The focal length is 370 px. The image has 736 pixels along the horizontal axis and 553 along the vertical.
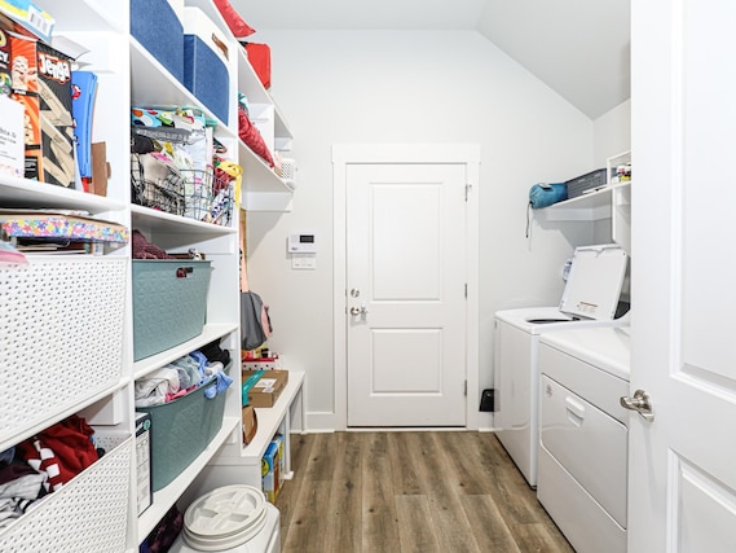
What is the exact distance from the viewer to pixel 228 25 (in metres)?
1.57

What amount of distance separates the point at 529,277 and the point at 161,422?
2.55 m

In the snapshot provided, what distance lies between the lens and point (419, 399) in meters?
2.80

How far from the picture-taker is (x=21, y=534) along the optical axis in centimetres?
56

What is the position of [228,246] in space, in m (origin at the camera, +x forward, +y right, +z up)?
(1.43, -0.54, 0.11)

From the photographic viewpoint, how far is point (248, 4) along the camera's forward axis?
246 centimetres

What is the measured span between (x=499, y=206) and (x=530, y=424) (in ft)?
5.00

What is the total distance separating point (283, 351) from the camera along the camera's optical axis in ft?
9.18

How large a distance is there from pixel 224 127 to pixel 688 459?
5.24 feet

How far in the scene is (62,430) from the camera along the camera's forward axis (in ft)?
2.44

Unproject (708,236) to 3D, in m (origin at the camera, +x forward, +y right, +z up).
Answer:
(0.72, 0.66, 0.08)

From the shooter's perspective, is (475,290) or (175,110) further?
(475,290)

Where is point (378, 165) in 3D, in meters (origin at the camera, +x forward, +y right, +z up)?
(2.76, 0.08, 0.82)

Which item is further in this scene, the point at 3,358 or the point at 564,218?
the point at 564,218

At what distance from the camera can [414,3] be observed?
8.01 feet

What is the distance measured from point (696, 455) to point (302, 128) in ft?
8.91

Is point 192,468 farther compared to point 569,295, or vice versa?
point 569,295

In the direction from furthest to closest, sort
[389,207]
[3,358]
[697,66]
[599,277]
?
[389,207], [599,277], [697,66], [3,358]

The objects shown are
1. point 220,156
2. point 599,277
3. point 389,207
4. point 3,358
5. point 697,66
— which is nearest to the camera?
point 3,358

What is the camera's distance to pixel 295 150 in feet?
9.04

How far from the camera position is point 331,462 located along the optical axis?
7.71 feet

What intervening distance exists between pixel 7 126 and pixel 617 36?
2.68m

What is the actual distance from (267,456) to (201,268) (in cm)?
112
